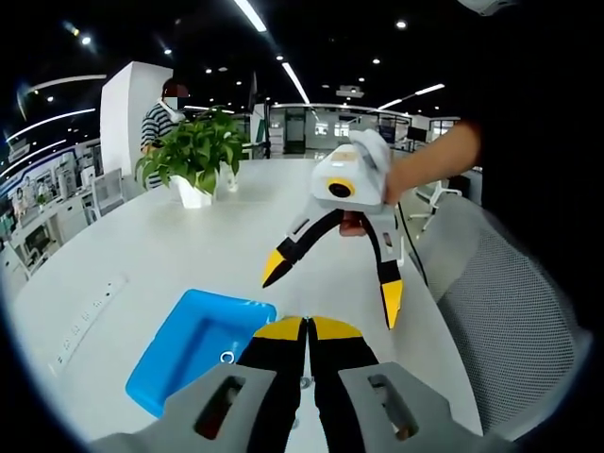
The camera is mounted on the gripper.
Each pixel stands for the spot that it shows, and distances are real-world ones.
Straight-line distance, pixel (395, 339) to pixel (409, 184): 8.3 inches.
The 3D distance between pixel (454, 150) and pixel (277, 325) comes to 12.6 inches.
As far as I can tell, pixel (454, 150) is 8.8 inches from the camera.
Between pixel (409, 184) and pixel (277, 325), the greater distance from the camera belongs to pixel (409, 184).
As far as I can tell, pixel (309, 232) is 9.6 inches from the camera.
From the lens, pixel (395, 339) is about 8.2 inches away.
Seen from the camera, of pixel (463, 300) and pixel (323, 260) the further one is pixel (323, 260).
